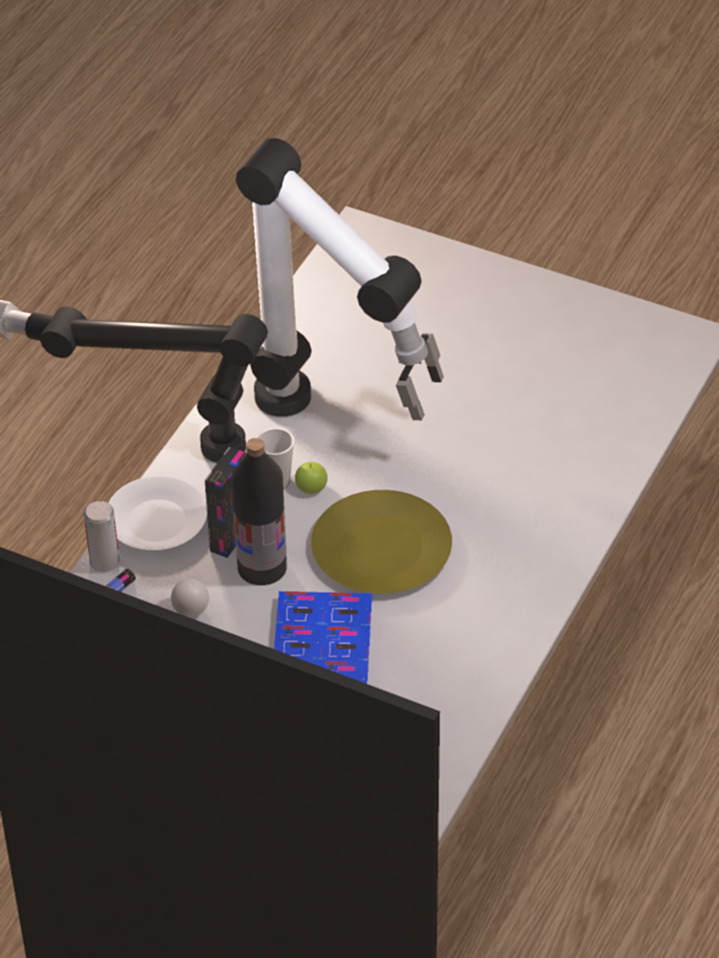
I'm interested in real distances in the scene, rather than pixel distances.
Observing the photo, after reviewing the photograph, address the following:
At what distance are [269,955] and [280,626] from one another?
0.60 meters

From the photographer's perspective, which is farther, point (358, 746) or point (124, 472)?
point (124, 472)

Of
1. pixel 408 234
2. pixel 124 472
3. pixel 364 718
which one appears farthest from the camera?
pixel 124 472

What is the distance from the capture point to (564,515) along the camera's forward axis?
4.99m

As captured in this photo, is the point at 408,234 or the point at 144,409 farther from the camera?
the point at 144,409

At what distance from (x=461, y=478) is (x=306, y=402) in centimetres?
33.8

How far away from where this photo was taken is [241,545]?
482.7 centimetres

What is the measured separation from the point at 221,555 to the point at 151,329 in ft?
1.37

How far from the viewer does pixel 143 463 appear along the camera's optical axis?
634.0cm

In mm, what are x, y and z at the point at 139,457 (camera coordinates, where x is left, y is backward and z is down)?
(502, -6355, -50)

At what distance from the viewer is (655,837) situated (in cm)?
559.6

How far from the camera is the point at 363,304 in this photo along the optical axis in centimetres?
482.7

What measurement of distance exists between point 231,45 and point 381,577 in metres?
2.88

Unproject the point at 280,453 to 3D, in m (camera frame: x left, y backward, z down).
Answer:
(0.141, -4.958, -0.046)

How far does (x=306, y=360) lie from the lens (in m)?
5.14

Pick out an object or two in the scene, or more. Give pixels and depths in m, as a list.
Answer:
- plate (381, 542): 4.944 m
- battery (122, 580): 4.861 m

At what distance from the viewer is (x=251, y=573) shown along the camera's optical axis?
15.957 feet

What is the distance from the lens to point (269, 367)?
509.3 cm
